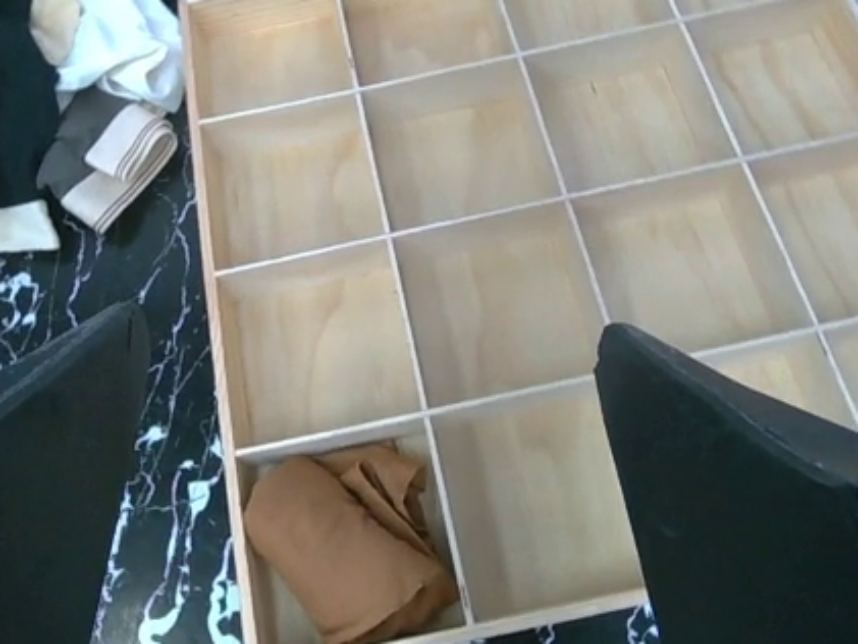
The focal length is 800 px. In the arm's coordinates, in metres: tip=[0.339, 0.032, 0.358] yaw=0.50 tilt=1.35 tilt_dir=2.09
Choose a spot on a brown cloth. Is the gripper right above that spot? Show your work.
Brown cloth: pixel (335, 518)
Going straight down, the gripper lands at: (436, 543)
Gap right in the picture ≈ -0.052 m
Gap up in the picture ≈ 0.011 m
Picture right, in the arm's axes = (cos(yaw), sin(yaw)) = (cos(0.50), sin(0.50)) = (0.878, 0.479)
Picture up, in the arm's axes = (-sin(yaw), cos(yaw)) = (-0.479, 0.878)
Move = gap right · picture right + gap up · picture up = -0.052 · (0.878, 0.479) + 0.011 · (-0.479, 0.878) = (-0.051, -0.015) m
New position = tip + move = (0.339, 0.032) + (-0.051, -0.015) = (0.288, 0.017) m
Distance to move = √((-0.051)² + (-0.015)²) = 0.053 m
Lined up (within 0.02 m)? 0.053 ≥ 0.02, so no
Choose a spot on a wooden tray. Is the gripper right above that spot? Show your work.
Wooden tray: pixel (479, 147)
Going straight down, the gripper lands at: (436, 543)
Gap right in the picture ≈ 0.040 m
Gap up in the picture ≈ 0.255 m
Picture right, in the arm's axes = (cos(yaw), sin(yaw)) = (cos(0.50), sin(0.50)) = (0.878, 0.479)
Picture up, in the arm's axes = (-sin(yaw), cos(yaw)) = (-0.479, 0.878)
Move = gap right · picture right + gap up · picture up = 0.040 · (0.878, 0.479) + 0.255 · (-0.479, 0.878) = (-0.087, 0.243) m
New position = tip + move = (0.339, 0.032) + (-0.087, 0.243) = (0.252, 0.275) m
Distance to move = √((-0.087)² + 0.243²) = 0.258 m
Lined up (within 0.02 m)? 0.258 ≥ 0.02, so no
